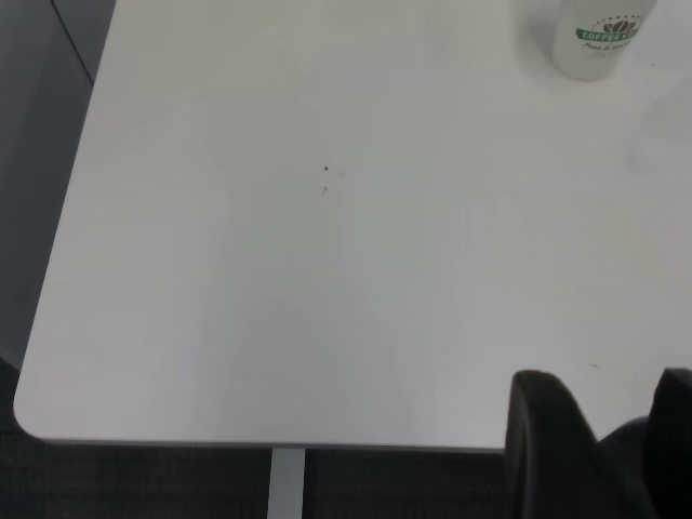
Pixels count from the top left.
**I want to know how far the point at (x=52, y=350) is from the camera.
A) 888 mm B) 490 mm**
B

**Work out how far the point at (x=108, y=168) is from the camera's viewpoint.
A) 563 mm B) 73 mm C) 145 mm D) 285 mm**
A

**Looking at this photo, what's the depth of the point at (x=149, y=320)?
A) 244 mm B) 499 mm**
B

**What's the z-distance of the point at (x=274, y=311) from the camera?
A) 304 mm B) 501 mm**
B

